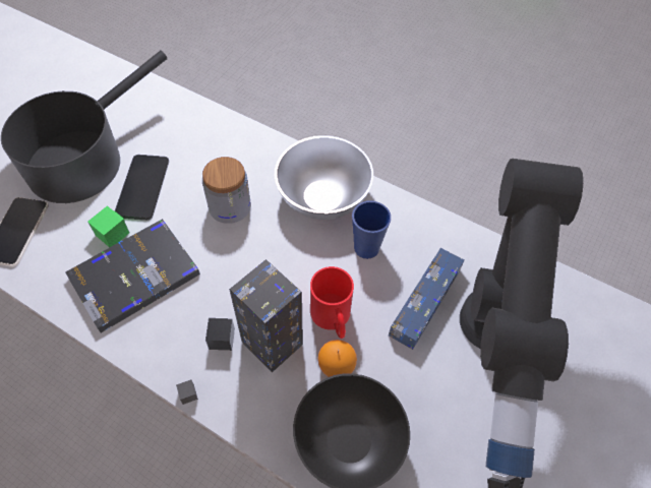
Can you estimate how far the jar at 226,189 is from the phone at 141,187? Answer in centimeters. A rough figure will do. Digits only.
23
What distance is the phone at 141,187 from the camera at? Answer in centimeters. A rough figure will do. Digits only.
118
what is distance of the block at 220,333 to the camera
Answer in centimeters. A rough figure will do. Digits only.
98
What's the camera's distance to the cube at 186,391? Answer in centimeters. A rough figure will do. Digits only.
94
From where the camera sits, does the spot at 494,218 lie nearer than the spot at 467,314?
No.
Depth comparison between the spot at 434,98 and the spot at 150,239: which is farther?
spot at 434,98
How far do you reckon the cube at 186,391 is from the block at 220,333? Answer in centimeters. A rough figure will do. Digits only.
11
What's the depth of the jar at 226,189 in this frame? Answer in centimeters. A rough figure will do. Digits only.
106
